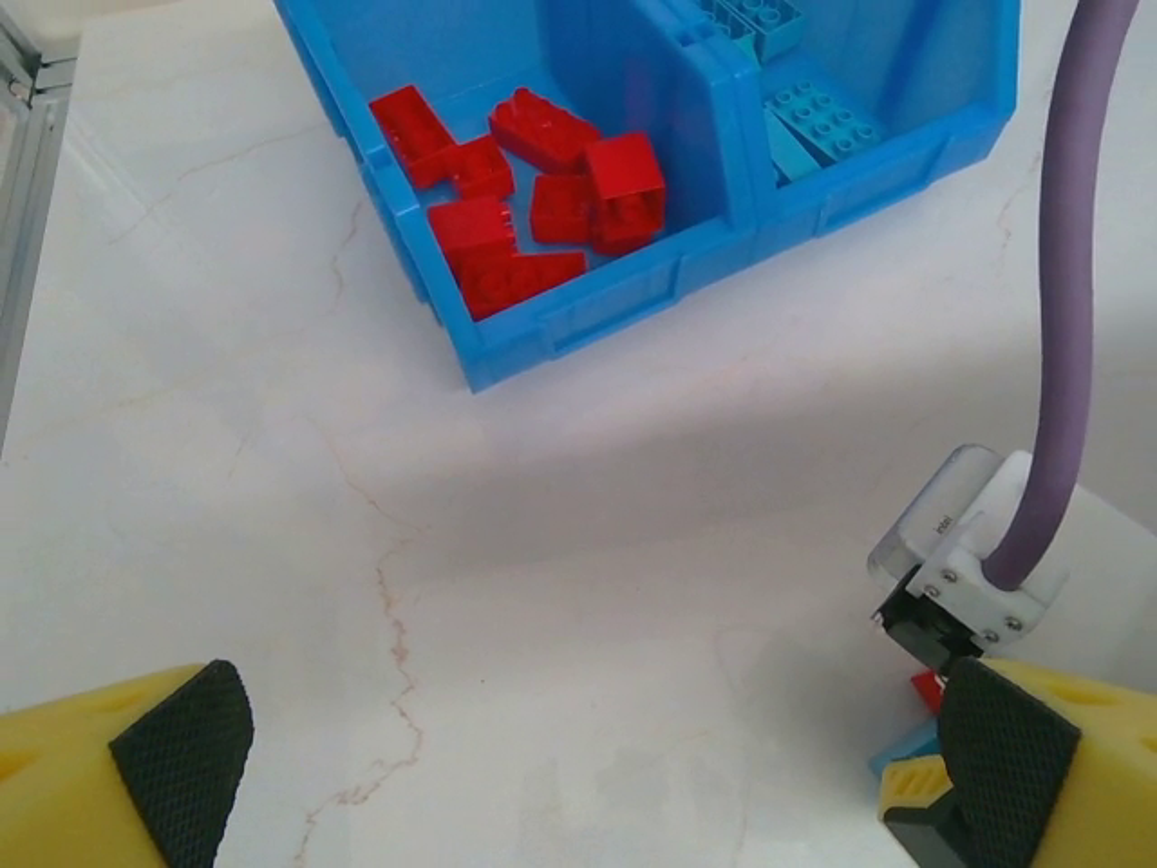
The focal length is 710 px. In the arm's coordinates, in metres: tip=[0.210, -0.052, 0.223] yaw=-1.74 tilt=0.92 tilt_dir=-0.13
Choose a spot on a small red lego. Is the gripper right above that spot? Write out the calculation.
Small red lego: at (532, 127)
Where the gripper would land: (617, 763)
Error right in the image: about -0.040 m
Error up in the image: about 0.333 m
Image right, in the arm's axes = (cos(yaw), sin(yaw)) = (cos(-1.74), sin(-1.74)) = (-0.168, -0.986)
Image up, in the arm's axes = (-sin(yaw), cos(yaw)) = (0.986, -0.168)
Move = error right * image right + error up * image up = -0.040 * (-0.168, -0.986) + 0.333 * (0.986, -0.168) = (0.335, -0.017) m
New position = tip + move = (0.210, -0.052) + (0.335, -0.017) = (0.545, -0.069) m
Length of the move = sqrt(0.335^2 + (-0.017)^2) = 0.335 m
Lined up (within 0.02 m)? 0.335 >= 0.02, so no
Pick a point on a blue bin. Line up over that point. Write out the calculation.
Blue bin: at (922, 71)
Where the gripper would land: (617, 763)
Error right in the image: about 0.174 m
Error up in the image: about 0.334 m
Image right, in the arm's axes = (cos(yaw), sin(yaw)) = (cos(-1.74), sin(-1.74)) = (-0.168, -0.986)
Image up, in the arm's axes = (-sin(yaw), cos(yaw)) = (0.986, -0.168)
Move = error right * image right + error up * image up = 0.174 * (-0.168, -0.986) + 0.334 * (0.986, -0.168) = (0.300, -0.228) m
New position = tip + move = (0.210, -0.052) + (0.300, -0.228) = (0.510, -0.280) m
Length of the move = sqrt(0.300^2 + (-0.228)^2) = 0.377 m
Lined up before moving (within 0.02 m)? 0.377 >= 0.02, so no
